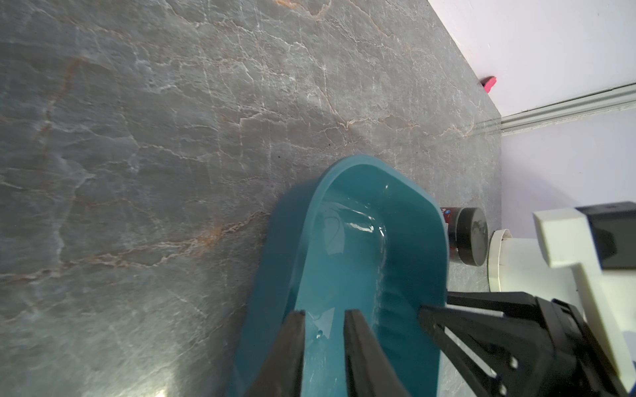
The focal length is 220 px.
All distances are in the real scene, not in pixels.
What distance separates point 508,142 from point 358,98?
0.647 m

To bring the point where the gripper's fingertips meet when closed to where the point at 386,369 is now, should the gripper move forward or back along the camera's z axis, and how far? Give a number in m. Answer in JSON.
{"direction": "back", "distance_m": 0.035}

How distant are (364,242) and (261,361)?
0.131 meters

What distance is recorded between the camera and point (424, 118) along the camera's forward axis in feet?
1.076

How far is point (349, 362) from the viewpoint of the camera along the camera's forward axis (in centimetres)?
7.1

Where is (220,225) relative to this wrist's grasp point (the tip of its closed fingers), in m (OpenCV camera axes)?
(-0.065, -0.033, 0.049)

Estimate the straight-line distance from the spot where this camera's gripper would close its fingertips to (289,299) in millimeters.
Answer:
16

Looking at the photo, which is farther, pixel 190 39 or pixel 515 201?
pixel 515 201

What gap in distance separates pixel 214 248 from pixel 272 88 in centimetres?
11.7

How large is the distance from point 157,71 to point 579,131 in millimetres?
858

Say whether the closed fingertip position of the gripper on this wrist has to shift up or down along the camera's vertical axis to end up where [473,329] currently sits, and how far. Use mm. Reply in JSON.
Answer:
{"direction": "down", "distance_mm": 34}

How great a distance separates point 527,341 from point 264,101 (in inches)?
8.70

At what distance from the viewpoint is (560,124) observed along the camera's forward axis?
58.1 centimetres

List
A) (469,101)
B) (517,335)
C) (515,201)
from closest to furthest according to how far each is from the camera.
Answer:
(517,335), (469,101), (515,201)

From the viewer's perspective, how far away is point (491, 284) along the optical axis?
0.480m

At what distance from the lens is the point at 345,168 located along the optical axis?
12.2 cm

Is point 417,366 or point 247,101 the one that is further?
point 417,366

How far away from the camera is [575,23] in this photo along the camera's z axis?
389 mm

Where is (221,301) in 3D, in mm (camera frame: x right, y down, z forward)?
(-63, 63, 143)

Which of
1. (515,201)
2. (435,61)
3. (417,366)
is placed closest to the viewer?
(417,366)

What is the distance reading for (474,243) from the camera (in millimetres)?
268

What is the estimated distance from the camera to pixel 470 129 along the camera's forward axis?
452 millimetres

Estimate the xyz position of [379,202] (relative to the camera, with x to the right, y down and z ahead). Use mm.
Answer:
(53, 5, 199)

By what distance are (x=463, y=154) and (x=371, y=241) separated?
1.044 feet

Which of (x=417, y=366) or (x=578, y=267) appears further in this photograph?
(x=417, y=366)

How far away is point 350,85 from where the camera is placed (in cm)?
22.8

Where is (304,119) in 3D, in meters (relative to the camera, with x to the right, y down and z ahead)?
(-0.014, -0.061, 0.190)
